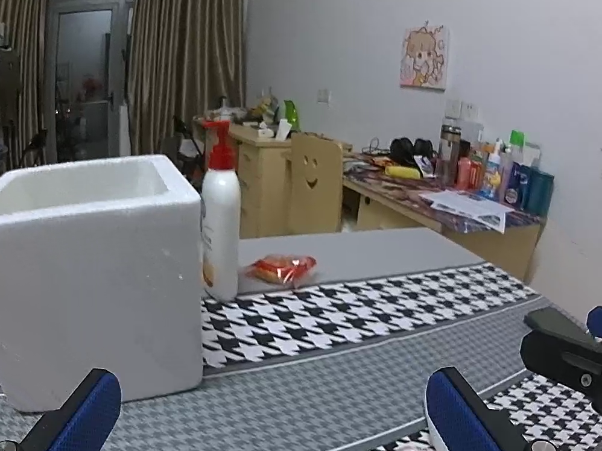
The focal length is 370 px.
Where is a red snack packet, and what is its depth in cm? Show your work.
Position in the image: (285, 271)
Edge pixels: (248, 268), (310, 271)
Span in pixels = sqrt((310 - 248)**2 + (271 - 268)**2) = 62 px
True span ~ 8.0 cm
Distance from the camera = focal length * true span / span in pixels = 370 * 8.0 / 62 = 47.7 cm
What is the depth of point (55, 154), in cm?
331.0
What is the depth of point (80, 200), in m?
0.334
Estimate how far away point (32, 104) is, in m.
2.830
